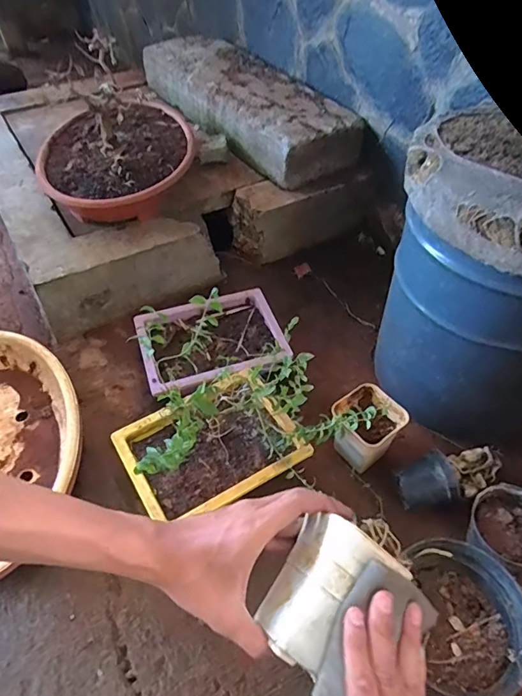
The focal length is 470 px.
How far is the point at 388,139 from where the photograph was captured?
0.91 meters

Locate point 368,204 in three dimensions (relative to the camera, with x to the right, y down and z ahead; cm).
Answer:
(23.3, -31.0, 100.8)

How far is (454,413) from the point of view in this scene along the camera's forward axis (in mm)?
694

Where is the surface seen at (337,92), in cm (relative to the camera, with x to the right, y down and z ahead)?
(16.1, -54.0, 98.5)

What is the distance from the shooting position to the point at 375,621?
340 millimetres

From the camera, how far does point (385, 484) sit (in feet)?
2.27

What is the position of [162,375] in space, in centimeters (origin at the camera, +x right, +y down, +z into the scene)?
(-14.7, 4.1, 69.5)

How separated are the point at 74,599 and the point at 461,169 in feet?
2.21

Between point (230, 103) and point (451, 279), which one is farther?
point (230, 103)

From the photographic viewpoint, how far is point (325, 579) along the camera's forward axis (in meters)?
0.35

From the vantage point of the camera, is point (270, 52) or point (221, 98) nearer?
point (221, 98)

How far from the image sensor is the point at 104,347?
2.737 feet

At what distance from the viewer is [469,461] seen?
25.75 inches

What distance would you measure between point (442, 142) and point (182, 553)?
20.18 inches

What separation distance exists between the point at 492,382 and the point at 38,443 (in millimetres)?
652

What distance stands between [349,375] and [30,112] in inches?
38.20

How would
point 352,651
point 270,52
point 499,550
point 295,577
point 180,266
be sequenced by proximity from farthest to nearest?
point 270,52 > point 180,266 > point 499,550 > point 295,577 > point 352,651

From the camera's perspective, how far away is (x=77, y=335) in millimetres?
855

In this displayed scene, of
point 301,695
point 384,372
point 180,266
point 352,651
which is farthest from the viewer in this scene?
point 180,266

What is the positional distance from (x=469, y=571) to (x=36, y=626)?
0.51 meters

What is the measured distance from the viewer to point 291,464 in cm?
62.0

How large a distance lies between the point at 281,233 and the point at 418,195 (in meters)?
0.44
